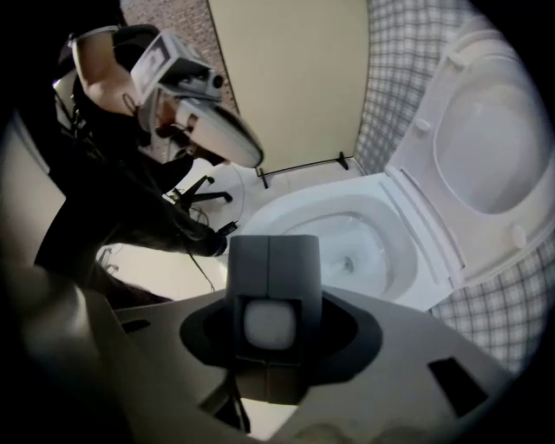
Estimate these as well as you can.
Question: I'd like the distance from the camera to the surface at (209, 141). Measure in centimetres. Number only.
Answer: 10.8

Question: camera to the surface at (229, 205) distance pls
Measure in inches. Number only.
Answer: 37.0

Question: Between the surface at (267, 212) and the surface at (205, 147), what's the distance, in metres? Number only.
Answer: 0.206

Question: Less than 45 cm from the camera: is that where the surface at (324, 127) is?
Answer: Nope.

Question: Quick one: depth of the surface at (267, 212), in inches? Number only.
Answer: 12.0

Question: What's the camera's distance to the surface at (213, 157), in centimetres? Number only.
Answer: 16.4

